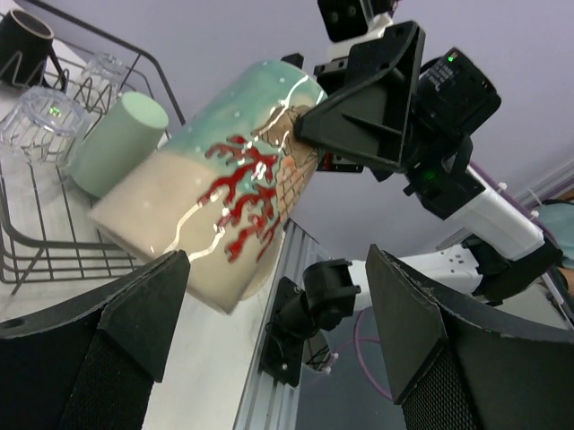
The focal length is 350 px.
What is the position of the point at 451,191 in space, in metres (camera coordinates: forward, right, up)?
(0.351, 0.160, 0.027)

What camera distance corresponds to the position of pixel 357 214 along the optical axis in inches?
31.83

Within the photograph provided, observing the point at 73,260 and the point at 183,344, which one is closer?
the point at 73,260

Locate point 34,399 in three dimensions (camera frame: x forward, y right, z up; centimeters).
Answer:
(6.8, -5.1, -3.6)

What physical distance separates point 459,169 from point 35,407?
0.37 meters

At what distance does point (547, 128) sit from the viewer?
671 millimetres

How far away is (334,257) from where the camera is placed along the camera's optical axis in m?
0.88

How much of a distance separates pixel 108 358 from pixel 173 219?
82mm

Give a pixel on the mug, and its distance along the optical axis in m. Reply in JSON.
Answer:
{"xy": [215, 207], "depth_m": 0.171}

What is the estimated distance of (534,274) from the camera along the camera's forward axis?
0.48 m

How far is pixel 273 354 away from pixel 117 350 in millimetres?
458

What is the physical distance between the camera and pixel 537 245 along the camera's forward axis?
1.506 feet

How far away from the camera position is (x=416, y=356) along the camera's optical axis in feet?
0.30

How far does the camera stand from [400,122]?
0.23 metres

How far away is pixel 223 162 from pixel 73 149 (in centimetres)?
30.7

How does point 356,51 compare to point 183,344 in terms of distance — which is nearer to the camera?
point 356,51

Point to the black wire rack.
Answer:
[54, 255]

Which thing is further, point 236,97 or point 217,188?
point 236,97

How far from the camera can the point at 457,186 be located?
13.80 inches
